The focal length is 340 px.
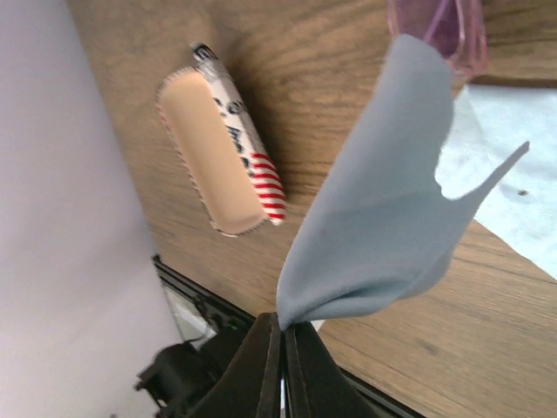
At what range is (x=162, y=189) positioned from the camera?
52.5 cm

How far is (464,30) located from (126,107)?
0.47 m

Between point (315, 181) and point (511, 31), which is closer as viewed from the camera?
point (511, 31)

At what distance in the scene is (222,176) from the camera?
1.060ft

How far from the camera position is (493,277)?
0.680 ft

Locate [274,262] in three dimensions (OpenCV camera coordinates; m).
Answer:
(-0.003, 0.060, 0.379)

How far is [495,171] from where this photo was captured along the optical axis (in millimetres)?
177

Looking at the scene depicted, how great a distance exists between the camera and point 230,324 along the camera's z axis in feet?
1.67

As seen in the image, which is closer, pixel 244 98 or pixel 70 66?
pixel 244 98

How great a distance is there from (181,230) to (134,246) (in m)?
0.21

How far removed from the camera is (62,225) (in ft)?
1.93

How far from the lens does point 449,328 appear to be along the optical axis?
24.6cm

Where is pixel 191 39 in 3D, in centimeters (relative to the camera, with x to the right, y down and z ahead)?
(-8.1, -16.2, 32.2)

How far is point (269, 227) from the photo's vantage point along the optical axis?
35.8 centimetres

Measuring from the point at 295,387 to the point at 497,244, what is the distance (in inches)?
7.32

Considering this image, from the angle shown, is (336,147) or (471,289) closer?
(471,289)

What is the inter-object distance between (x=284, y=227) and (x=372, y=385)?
185mm
